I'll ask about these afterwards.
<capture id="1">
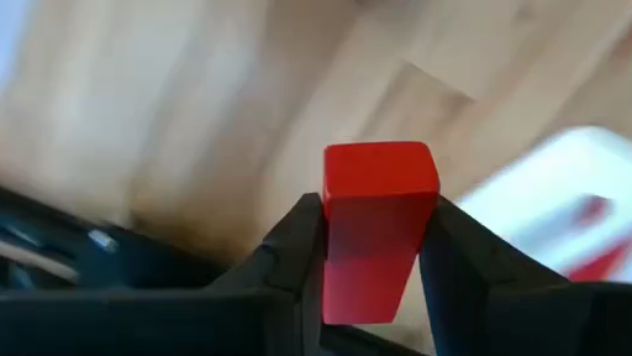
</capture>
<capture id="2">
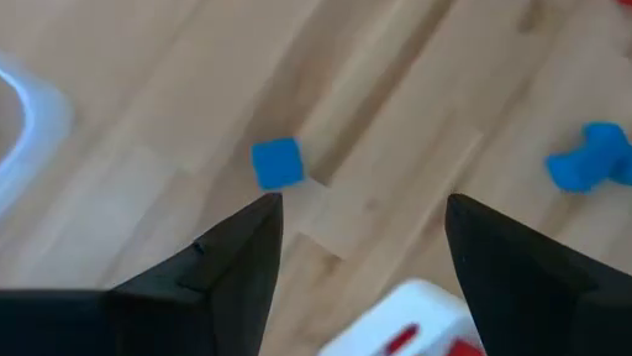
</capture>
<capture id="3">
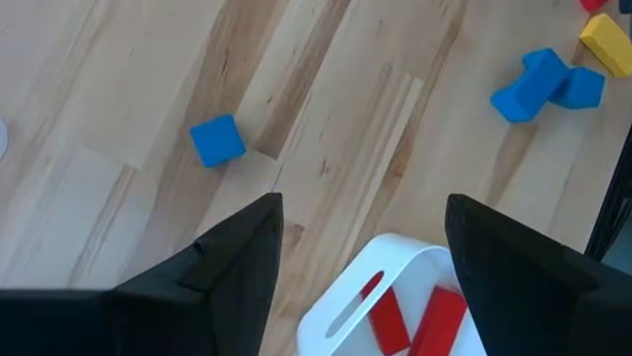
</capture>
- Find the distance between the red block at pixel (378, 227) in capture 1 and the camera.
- 93mm, roughly.
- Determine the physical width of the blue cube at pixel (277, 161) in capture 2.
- That'd be about 35mm.
